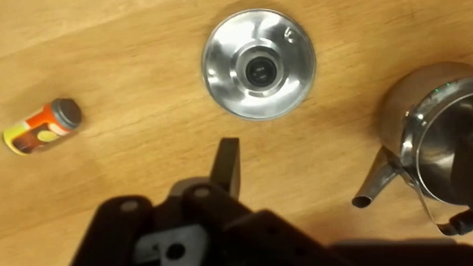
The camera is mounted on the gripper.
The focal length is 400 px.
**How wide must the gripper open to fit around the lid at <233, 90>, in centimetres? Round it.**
10 cm

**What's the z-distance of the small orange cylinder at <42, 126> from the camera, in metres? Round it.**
0.32 m

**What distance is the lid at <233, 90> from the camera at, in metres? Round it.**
0.33 m

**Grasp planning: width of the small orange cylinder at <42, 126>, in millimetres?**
26 mm

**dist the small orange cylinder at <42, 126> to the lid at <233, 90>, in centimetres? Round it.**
15 cm

